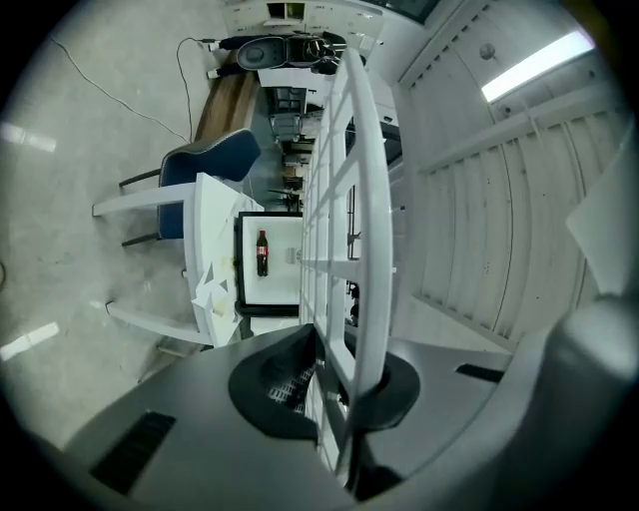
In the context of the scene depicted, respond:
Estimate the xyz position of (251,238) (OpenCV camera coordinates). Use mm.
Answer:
(-309, -72, 647)

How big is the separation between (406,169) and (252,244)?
7.863ft

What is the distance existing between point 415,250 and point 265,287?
2.06 meters

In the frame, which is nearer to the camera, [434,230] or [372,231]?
[372,231]

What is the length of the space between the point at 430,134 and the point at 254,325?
2.85 meters

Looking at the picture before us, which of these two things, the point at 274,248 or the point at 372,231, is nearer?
the point at 372,231

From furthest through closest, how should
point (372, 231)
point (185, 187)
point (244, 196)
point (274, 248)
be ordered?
point (274, 248)
point (244, 196)
point (185, 187)
point (372, 231)

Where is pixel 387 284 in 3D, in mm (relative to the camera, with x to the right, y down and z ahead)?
(24, 11, 49)

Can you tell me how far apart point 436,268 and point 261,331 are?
2.15m

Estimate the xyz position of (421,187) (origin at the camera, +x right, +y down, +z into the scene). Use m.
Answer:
(1.469, -0.959, 1.814)

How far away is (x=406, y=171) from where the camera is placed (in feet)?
6.30

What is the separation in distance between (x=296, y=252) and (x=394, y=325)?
2458 mm

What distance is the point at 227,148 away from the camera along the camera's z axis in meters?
0.50

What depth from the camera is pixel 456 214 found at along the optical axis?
1.40 meters

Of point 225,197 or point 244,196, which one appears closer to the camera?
point 225,197

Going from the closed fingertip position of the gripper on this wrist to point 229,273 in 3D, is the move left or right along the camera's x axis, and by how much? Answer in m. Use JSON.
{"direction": "left", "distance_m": 0.359}

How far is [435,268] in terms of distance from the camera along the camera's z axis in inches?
68.18

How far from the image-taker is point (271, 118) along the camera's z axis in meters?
2.45

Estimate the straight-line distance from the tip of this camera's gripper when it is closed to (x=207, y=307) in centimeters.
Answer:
45.3

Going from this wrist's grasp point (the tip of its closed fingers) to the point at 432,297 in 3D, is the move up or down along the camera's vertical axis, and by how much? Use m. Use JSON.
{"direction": "down", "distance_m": 0.551}

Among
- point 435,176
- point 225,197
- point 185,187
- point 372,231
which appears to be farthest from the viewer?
point 435,176

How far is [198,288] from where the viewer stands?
0.34m

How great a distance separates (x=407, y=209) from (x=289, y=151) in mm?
4181

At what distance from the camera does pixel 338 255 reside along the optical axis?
0.08 m

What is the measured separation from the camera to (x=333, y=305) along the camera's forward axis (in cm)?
8.1

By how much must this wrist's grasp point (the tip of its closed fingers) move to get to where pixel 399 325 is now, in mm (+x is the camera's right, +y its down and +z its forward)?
(1346, 1161, 2109)

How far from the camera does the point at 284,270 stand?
31.50 inches
